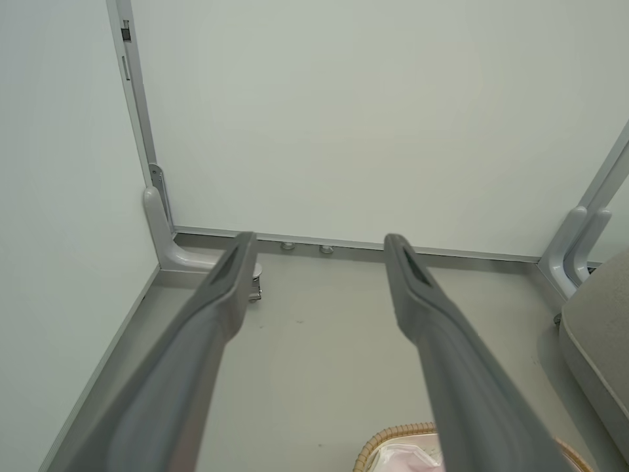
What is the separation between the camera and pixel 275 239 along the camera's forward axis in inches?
29.27

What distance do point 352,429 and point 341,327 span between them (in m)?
0.173

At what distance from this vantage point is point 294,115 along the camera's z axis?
1.917 feet

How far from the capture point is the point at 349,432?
1.599ft

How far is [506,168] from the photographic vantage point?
0.651 metres

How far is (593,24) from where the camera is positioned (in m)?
0.496

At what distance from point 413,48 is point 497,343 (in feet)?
1.938

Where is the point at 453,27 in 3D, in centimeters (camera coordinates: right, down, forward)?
(22.5, -33.4, 50.1)

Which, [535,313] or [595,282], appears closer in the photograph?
[595,282]

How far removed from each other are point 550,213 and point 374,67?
52.4 cm

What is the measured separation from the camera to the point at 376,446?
1.154 ft

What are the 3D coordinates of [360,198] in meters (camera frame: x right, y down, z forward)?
(0.102, -0.081, 0.700)

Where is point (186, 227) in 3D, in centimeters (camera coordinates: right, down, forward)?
(-28.5, -1.9, 71.9)

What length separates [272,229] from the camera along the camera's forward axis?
73.6cm

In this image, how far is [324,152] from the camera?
62.9 centimetres

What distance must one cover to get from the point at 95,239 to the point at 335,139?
1.416ft

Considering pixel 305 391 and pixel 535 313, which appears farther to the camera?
pixel 535 313

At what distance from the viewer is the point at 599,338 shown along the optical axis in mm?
521

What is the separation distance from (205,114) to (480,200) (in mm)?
593

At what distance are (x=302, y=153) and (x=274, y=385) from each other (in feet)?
1.376
